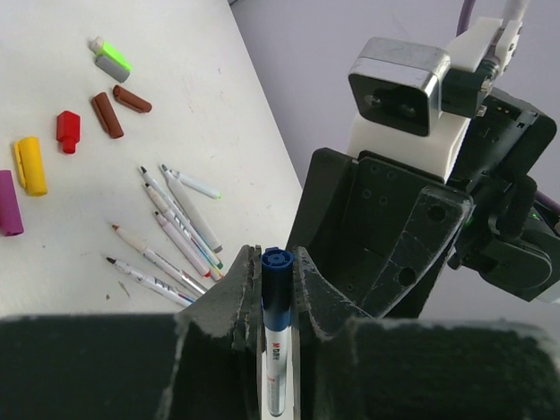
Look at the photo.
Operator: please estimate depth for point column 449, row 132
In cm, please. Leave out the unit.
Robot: 17.3
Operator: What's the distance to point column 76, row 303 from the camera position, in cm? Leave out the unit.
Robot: 24.0
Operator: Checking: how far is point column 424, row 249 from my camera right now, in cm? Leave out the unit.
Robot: 16.6
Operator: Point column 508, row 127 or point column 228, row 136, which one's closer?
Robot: point column 508, row 127
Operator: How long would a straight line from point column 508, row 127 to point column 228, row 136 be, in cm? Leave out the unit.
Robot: 38.2
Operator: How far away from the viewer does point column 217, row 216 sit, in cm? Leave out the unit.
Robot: 42.5
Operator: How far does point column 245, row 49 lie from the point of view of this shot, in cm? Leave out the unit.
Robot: 71.2
